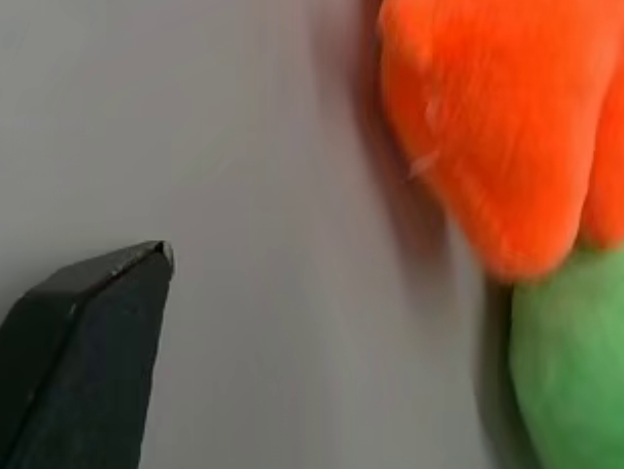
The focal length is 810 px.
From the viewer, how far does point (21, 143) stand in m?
0.100

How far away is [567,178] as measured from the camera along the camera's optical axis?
0.159 meters

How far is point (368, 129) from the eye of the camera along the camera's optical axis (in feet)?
0.555

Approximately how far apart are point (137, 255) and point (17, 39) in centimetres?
3.3

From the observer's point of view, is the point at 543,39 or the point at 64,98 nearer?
the point at 64,98

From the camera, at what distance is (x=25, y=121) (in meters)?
0.100

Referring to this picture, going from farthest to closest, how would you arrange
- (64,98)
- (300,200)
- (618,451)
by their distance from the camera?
1. (618,451)
2. (300,200)
3. (64,98)

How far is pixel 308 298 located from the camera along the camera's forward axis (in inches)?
5.68

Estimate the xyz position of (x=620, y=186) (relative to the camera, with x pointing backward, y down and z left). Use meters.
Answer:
(-0.188, -0.011, -0.074)

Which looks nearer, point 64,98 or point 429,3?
point 64,98

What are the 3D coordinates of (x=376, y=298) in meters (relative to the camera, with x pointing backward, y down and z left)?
(-0.163, 0.013, -0.013)

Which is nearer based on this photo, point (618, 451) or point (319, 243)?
point (319, 243)

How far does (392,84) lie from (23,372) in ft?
0.342

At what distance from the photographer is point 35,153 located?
102 millimetres

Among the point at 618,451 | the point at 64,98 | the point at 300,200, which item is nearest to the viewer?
the point at 64,98

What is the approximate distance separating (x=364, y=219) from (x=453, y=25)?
42 mm

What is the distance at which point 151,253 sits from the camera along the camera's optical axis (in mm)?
97

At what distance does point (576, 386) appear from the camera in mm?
184

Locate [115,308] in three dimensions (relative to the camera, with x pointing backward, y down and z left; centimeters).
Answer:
(-8.3, 0.7, 2.0)

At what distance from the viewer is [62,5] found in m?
0.108

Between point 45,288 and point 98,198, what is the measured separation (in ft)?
0.098

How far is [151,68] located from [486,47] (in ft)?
0.211
